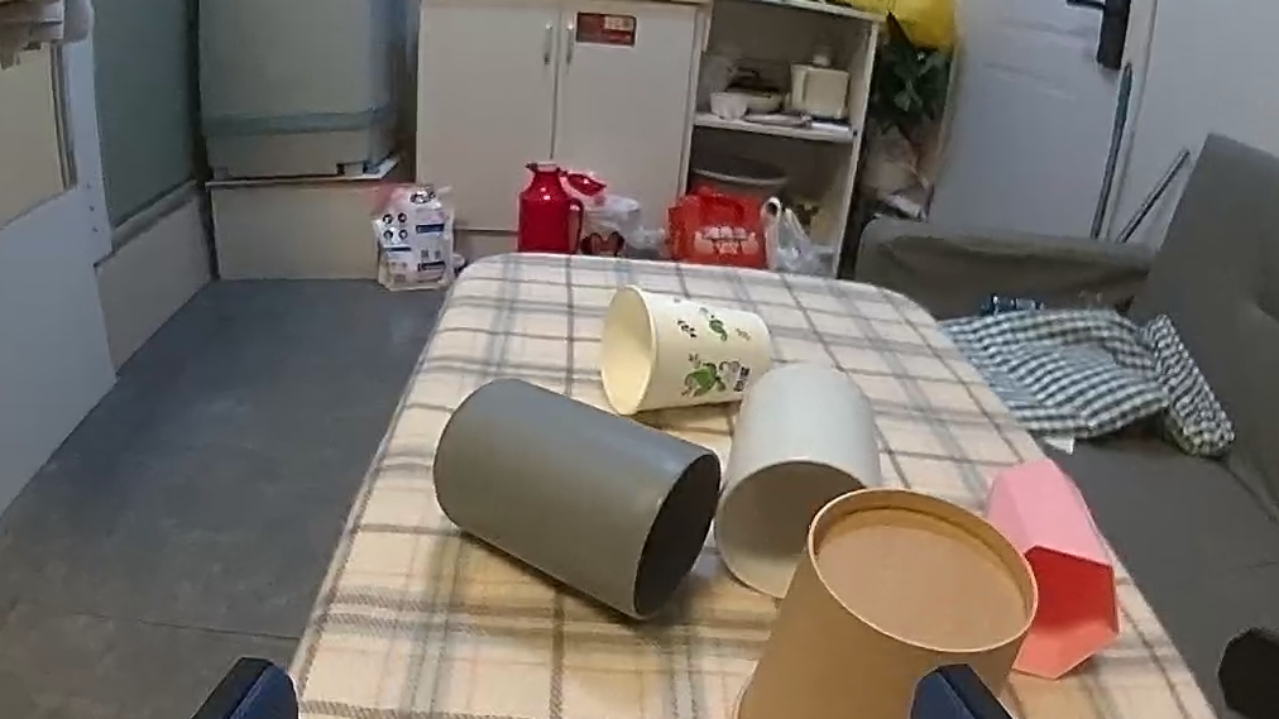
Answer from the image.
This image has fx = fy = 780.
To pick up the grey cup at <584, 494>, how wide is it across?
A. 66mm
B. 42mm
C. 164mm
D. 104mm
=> A
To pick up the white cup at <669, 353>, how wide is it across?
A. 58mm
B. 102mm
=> A
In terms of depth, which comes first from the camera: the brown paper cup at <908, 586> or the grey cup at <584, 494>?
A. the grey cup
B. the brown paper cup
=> B
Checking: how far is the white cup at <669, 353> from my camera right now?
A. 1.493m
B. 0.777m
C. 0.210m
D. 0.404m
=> D
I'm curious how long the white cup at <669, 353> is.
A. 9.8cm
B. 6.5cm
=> A
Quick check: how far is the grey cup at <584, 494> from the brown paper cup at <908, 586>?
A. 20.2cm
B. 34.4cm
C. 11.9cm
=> C
